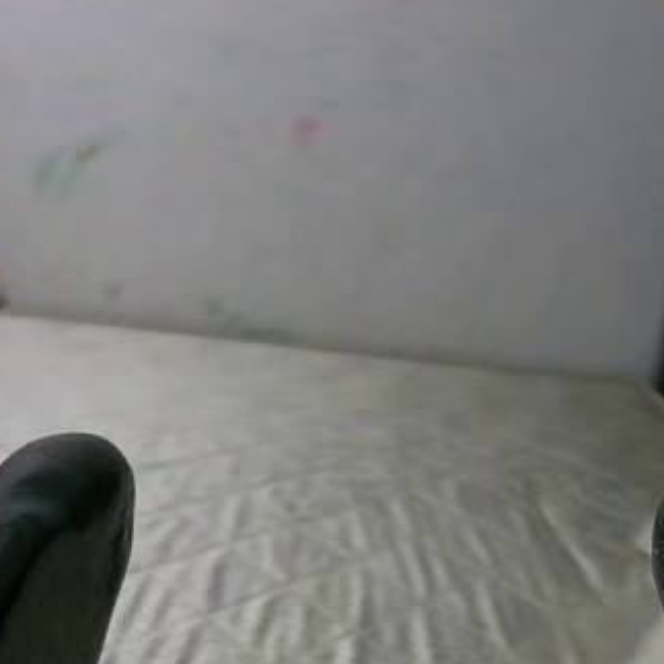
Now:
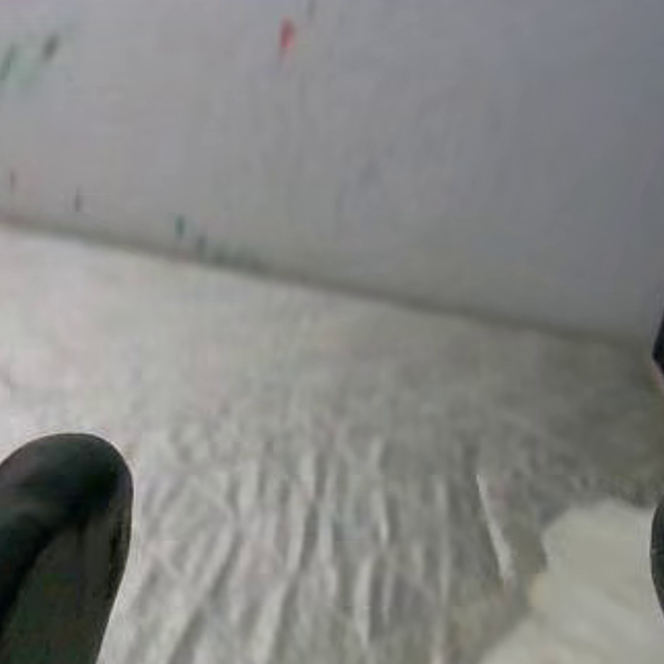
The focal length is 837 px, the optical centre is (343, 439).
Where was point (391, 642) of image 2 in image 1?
[526, 648]
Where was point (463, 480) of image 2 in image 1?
[533, 509]
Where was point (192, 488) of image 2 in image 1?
[310, 536]
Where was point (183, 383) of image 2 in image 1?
[265, 447]
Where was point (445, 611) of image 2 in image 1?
[560, 619]
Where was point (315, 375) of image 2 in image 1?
[374, 430]
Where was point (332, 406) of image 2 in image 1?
[399, 455]
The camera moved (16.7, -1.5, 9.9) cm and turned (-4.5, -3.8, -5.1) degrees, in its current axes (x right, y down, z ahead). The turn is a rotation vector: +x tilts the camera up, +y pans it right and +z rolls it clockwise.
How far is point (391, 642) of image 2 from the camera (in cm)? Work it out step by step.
Same point in image 1: (526, 648)
Lens distortion: small
Corrected for the turn = (526, 648) rotated by (4.5, 3.8, 5.1) degrees = (565, 600)
Disparity in x = 565 - 391 = 174 px
Pixels from centre = 565 - 343 = 222 px
Depth = (focal length * move right - pixels from centre * move ahead) / disparity = (837 * 16.7 - 222 * 9.9) / 174 = (13977.9 - 2197.8) / 174 = 11780.1 / 174 = 67.7 cm
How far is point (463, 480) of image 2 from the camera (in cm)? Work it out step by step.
Same point in image 1: (533, 509)
Lens distortion: small
Corrected for the turn = (533, 509) rotated by (4.5, 3.8, 5.1) degrees = (587, 463)
Disparity in x = 587 - 463 = 124 px
Pixels from centre = 587 - 343 = 244 px
Depth = (focal length * move right - pixels from centre * move ahead) / disparity = (837 * 16.7 - 244 * 9.9) / 124 = (13977.9 - 2415.6) / 124 = 11562.3 / 124 = 93.2 cm
